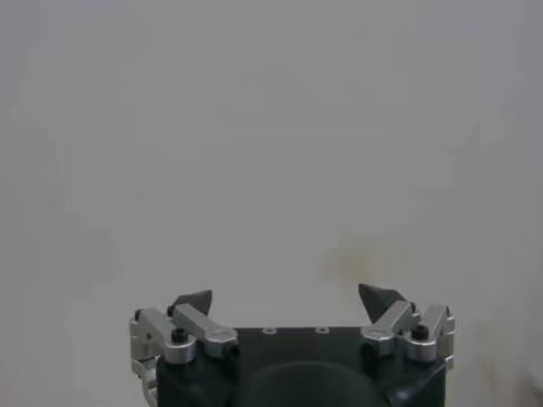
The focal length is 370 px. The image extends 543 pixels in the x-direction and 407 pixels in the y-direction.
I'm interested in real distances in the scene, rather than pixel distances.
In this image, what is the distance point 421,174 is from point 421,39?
223 millimetres

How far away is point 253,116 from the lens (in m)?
0.60

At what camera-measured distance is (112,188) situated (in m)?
0.60

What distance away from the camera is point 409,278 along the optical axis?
570 millimetres

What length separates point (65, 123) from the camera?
621 mm

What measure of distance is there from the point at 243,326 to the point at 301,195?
0.748 feet

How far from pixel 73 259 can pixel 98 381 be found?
202mm

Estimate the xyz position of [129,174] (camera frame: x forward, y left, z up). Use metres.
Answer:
(0.605, 0.236, 0.048)

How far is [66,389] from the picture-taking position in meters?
0.58

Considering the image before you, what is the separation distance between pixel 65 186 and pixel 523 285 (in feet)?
2.50

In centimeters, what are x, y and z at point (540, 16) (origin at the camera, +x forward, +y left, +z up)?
(59.6, -43.9, 30.6)

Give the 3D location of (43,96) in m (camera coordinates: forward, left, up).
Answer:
(0.626, 0.394, 0.184)

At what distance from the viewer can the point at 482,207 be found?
0.57 m

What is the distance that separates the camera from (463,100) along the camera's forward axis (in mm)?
589

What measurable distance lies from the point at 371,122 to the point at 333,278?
10.13 inches

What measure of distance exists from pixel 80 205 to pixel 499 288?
0.69 meters

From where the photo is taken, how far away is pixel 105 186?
0.61 metres

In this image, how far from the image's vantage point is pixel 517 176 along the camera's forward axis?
0.58 m
